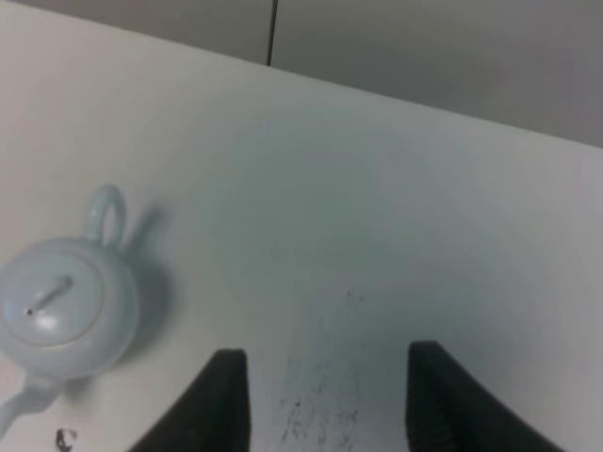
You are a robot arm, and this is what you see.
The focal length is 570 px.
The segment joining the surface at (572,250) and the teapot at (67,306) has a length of 0.321 metres.
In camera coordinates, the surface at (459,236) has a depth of 0.387 metres.
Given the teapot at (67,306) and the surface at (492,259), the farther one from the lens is the surface at (492,259).
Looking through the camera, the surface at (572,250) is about 0.392 metres away.
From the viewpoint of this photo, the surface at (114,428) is 0.324 metres away.
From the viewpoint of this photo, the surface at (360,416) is 0.340 metres away.
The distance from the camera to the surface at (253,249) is 0.368 metres.
